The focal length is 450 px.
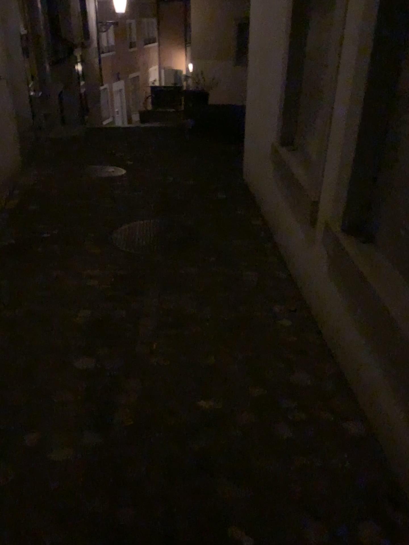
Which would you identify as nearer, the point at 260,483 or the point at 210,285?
the point at 260,483

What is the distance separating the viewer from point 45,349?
2.22 m

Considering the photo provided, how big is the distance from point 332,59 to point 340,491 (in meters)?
1.87

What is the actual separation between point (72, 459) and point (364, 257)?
1338 mm

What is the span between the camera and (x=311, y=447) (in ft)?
5.45

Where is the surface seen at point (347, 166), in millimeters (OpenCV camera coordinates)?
(608, -426, 1924)

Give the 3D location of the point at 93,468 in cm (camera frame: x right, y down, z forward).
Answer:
(-38, 71, 159)

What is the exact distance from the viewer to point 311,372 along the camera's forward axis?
2064 millimetres

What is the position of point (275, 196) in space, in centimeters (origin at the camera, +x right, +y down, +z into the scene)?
(53, -53, 340)

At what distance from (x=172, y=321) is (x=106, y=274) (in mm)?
721

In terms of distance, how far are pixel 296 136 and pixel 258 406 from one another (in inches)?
76.3

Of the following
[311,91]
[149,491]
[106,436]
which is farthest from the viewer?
[311,91]

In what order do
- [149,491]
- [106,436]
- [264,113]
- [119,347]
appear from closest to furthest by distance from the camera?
[149,491] → [106,436] → [119,347] → [264,113]

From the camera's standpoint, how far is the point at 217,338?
2.33 m

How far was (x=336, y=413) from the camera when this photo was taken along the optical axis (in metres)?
1.82

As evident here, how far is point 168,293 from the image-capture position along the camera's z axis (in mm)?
2764

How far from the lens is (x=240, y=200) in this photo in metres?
4.52

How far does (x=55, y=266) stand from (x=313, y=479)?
219 centimetres

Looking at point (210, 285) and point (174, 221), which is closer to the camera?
point (210, 285)

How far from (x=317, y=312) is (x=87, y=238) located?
194cm

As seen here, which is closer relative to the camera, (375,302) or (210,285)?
(375,302)

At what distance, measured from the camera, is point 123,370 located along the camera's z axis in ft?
6.84

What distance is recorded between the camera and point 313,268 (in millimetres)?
2465
